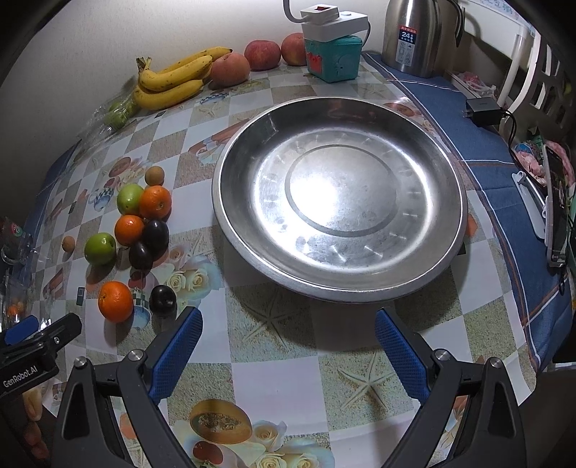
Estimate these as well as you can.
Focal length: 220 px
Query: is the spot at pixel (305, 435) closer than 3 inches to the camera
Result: no
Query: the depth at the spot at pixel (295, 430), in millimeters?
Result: The depth is 126 millimeters.
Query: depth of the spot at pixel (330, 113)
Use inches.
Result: 9.0 inches.
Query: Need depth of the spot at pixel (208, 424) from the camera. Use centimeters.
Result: 12.8 centimeters, roughly.
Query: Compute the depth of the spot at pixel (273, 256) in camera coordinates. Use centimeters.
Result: Its depth is about 17.2 centimeters.
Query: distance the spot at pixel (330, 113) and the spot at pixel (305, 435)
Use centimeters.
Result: Looks like 32.6 centimeters.
